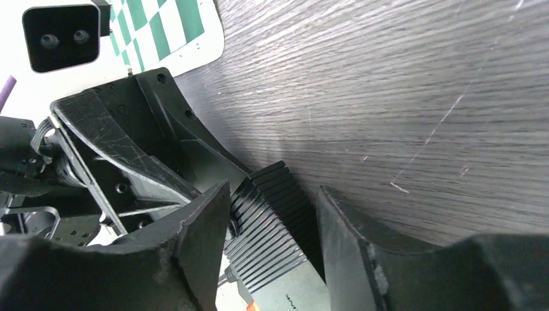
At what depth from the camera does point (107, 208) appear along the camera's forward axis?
0.561 feet

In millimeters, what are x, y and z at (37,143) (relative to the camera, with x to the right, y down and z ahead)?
(-172, -9, 199)

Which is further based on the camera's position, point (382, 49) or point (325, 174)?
point (325, 174)

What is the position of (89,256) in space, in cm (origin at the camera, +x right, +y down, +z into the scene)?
(-2.9, 1.5, 4.3)

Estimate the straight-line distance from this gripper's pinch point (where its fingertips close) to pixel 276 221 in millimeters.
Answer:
18

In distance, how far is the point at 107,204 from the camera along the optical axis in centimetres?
16.7

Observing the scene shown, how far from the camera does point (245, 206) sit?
0.509ft

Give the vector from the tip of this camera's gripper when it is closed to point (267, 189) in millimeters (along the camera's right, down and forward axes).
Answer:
(-1, 0, -3)

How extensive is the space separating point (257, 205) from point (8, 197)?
20.2 centimetres

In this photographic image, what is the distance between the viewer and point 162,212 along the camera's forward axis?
0.569 feet

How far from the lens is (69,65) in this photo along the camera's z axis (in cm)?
18.1

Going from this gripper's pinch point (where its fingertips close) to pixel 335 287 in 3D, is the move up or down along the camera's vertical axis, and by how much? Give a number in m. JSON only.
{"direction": "down", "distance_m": 0.027}

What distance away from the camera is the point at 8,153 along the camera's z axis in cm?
19.1

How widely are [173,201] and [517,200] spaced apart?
0.512 feet

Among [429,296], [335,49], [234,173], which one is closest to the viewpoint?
[429,296]

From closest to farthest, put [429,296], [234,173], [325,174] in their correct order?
1. [429,296]
2. [325,174]
3. [234,173]

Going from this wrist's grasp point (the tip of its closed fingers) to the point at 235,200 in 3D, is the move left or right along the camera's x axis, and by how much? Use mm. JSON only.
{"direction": "left", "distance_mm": 20}

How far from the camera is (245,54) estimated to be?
169 mm

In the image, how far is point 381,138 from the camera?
11.5 cm

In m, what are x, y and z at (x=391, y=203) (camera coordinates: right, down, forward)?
(0.050, 0.020, 0.121)

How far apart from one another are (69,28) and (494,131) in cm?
21.9

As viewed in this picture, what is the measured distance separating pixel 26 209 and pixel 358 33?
27.7 cm

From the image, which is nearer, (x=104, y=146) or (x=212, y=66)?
(x=104, y=146)

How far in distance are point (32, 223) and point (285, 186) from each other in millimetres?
242

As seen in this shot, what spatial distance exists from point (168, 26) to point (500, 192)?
25.3 cm

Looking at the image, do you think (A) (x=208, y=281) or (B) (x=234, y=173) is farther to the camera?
(B) (x=234, y=173)

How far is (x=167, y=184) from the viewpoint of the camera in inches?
6.21
